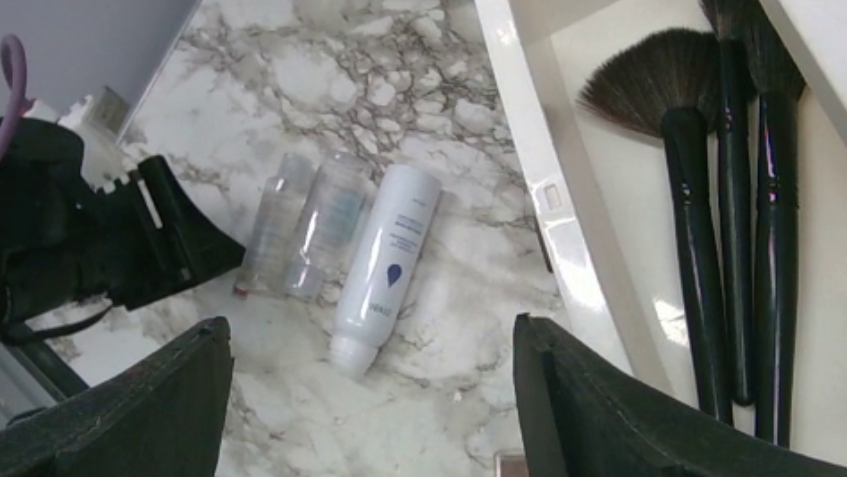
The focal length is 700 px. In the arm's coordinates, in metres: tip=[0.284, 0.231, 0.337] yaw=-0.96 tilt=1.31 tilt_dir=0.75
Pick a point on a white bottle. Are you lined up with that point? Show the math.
White bottle: at (386, 256)
Spot straight below the gripper: (647, 463)
Offset right in the picture ≈ -0.150 m
Offset up in the picture ≈ 0.147 m
Picture right, in the arm's axes = (cos(yaw), sin(yaw)) = (cos(-0.96), sin(-0.96)) = (0.574, -0.819)
Picture up, in the arm's axes = (-sin(yaw), cos(yaw)) = (0.819, 0.574)
Move = offset right × picture right + offset up × picture up = -0.150 × (0.574, -0.819) + 0.147 × (0.819, 0.574) = (0.034, 0.207) m
Target = tip + move = (0.284, 0.231) + (0.034, 0.207) = (0.318, 0.438) m
Length of the move = √(0.034² + 0.207²) = 0.210 m
Lined up (within 0.02 m)? 0.210 ≥ 0.02, so no
